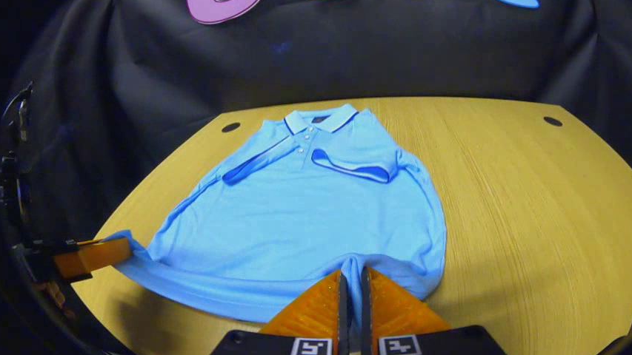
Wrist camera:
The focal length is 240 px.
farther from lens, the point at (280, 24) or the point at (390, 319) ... the point at (280, 24)
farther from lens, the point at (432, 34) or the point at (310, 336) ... the point at (432, 34)
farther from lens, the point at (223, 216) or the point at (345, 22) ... the point at (345, 22)
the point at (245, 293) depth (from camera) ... 7.2 inches
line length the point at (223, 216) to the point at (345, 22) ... 21.6 inches
